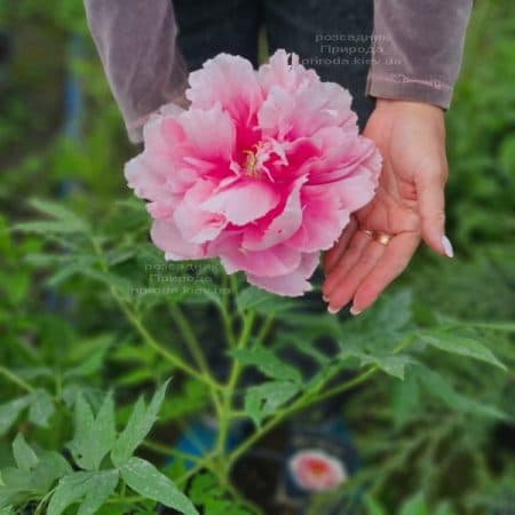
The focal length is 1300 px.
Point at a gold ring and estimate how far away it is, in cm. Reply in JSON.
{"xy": [379, 236], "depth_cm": 99.9}
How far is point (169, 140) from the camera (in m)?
0.91
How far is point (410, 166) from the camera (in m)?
0.98
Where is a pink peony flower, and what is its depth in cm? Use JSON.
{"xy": [255, 169], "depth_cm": 89.7}
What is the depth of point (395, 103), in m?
1.01
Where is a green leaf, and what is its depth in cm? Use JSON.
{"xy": [453, 395], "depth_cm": 110.5}
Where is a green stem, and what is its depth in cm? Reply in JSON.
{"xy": [313, 401], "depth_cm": 105.3}
